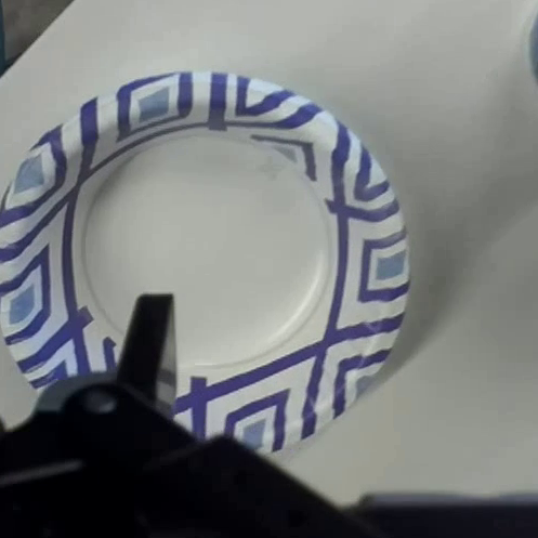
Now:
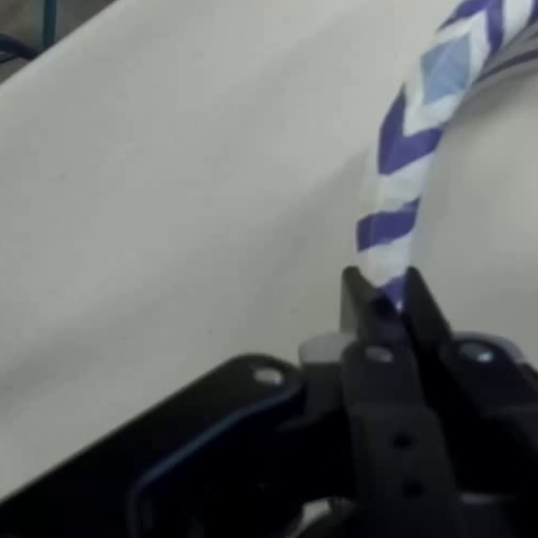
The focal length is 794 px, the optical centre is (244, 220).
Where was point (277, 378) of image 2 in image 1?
on the gripper
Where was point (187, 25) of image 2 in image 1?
out of view
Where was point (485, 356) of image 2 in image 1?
on the gripper
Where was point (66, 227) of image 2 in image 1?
out of view
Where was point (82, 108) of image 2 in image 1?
out of view
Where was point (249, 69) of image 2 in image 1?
out of view
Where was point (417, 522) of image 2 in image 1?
on the gripper
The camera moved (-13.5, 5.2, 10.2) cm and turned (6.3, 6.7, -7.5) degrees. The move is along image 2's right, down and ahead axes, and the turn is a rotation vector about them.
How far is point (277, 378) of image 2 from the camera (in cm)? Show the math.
In image 1: it moves with the camera, so can't triangulate
Depth by eye ≈ 11.9 cm
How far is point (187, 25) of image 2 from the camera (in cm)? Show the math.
In image 1: out of view, so can't triangulate
Depth by eye ≈ 18.9 cm
